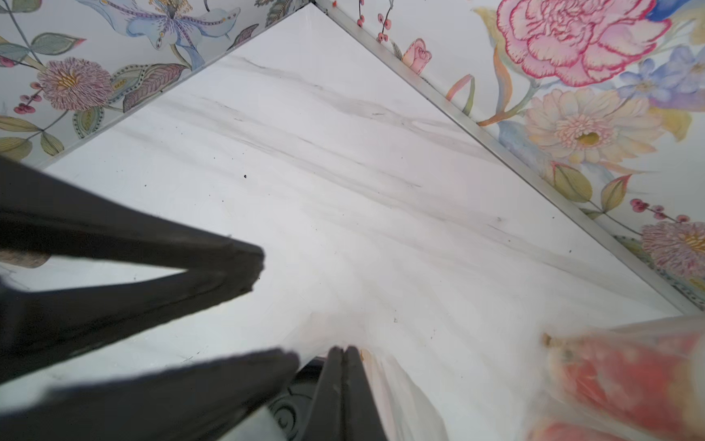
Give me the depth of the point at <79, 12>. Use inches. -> 13.6 in.
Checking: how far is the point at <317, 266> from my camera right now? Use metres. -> 0.359 m.
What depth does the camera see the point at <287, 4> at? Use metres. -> 0.555 m.
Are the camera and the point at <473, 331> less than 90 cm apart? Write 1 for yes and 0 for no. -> 1
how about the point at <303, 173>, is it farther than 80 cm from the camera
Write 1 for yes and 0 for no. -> 0
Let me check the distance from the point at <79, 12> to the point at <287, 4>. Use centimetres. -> 35.4 cm.
